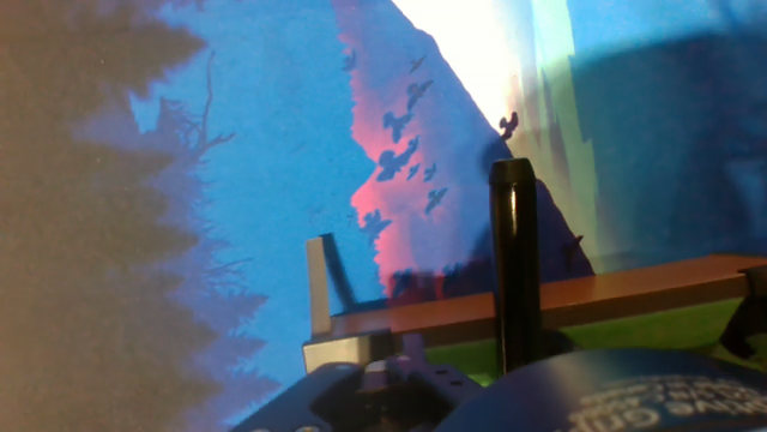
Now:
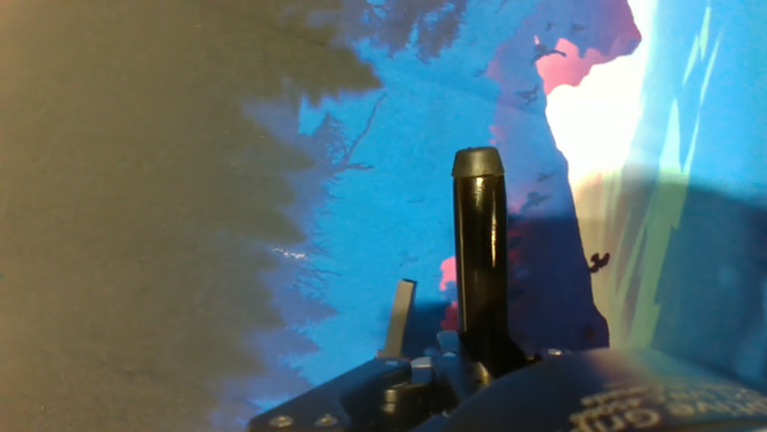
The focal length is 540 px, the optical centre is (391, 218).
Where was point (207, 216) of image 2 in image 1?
[88, 260]
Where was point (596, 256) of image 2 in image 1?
[503, 121]
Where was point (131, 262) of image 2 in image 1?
[33, 340]
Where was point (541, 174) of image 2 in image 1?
[412, 63]
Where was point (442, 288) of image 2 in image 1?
[362, 225]
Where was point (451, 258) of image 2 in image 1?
[359, 190]
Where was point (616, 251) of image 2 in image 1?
[522, 108]
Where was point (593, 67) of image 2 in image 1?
out of view
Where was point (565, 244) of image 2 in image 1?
[467, 124]
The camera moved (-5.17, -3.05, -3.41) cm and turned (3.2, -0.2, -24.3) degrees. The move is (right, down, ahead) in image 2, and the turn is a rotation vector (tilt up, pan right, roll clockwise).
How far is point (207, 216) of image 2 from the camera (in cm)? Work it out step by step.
In image 1: (88, 260)
Lens distortion: small
Corrected for the turn = (88, 260) rotated by (-3.2, 0.2, 24.3) degrees = (94, 161)
Parallax in x = 94 - 207 = -113 px
Pixels from centre = 94 - 391 = -297 px
Depth = (focal length × move right - pixels from centre × move ahead) / parallax = (540 × (-5.17) - (-297) × (-3.41)) / (-113) = (-2791.8 - 1012.77) / (-113) = -3804.57 / (-113) = 33.7 cm
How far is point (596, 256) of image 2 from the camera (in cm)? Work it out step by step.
In image 1: (503, 121)
Lens distortion: small
Corrected for the turn = (503, 121) rotated by (-3.2, 0.2, 24.3) degrees = (528, 205)
Parallax in x = 528 - 596 = -68 px
Pixels from centre = 528 - 391 = 137 px
Depth = (focal length × move right - pixels from centre × move ahead) / parallax = (540 × (-5.17) - 137 × (-3.41)) / (-68) = (-2791.8 - (-467.17)) / (-68) = -2324.63 / (-68) = 34.2 cm
